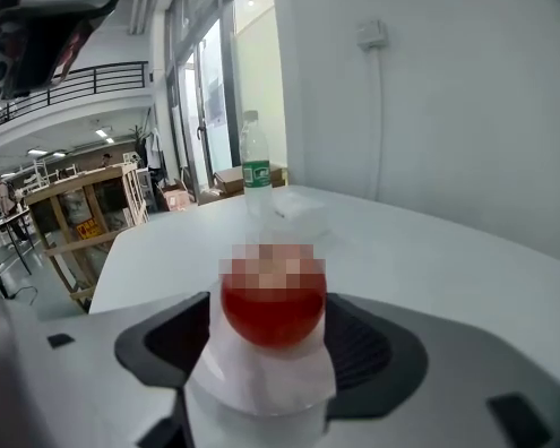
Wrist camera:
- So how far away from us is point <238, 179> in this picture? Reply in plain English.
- The camera is separated from point <238, 179> by 61.2 centimeters.
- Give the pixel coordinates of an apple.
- <272, 310>
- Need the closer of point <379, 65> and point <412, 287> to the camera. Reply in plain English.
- Depth-wise, of point <379, 65> and point <412, 287>, the nearer is point <412, 287>.
